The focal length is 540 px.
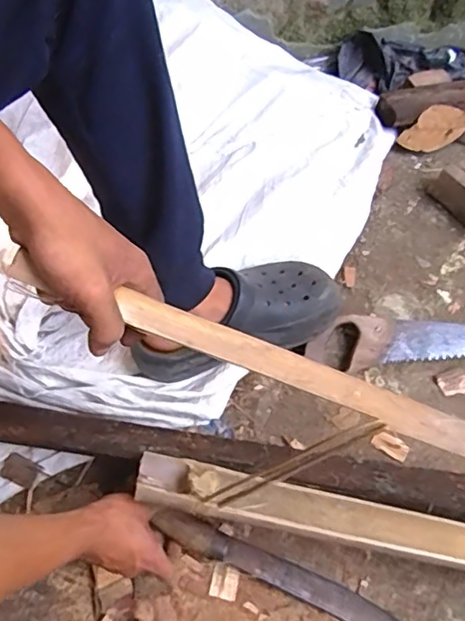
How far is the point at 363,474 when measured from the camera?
25.00 inches

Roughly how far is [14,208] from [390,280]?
613mm

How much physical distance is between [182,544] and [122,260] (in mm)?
399

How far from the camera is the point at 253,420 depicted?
72.3 centimetres

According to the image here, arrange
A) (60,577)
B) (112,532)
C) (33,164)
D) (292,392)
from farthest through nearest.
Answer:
1. (292,392)
2. (60,577)
3. (112,532)
4. (33,164)

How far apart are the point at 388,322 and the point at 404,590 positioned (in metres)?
0.316

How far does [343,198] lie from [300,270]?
17.8 cm

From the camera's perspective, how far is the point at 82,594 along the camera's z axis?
0.640 metres

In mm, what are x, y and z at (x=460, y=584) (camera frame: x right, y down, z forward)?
(251, 299, 666)

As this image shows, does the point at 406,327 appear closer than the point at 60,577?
No

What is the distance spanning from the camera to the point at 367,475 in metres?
0.635

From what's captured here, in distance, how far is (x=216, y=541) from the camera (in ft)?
2.113

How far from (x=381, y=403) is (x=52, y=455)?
43.8 centimetres

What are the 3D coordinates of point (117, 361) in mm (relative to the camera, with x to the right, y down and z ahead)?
(-154, 63, 722)

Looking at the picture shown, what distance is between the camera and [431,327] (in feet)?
2.557

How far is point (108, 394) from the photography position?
2.208 feet

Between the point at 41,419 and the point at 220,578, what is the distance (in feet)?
0.878

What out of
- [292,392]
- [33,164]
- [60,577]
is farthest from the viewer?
[292,392]

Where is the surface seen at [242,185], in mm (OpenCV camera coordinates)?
(14, -191, 794)

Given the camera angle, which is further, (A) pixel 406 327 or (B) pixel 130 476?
(A) pixel 406 327

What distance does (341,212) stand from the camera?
0.820 meters

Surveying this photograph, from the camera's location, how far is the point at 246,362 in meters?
0.392

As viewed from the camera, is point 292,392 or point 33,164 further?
point 292,392
